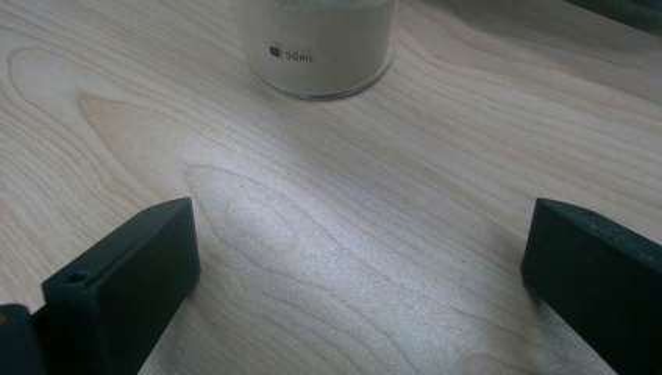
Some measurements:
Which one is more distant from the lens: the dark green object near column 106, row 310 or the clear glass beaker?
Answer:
the clear glass beaker
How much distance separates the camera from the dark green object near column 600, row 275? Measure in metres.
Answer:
0.068 m
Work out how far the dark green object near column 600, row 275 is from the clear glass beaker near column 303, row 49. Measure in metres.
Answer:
0.094 m
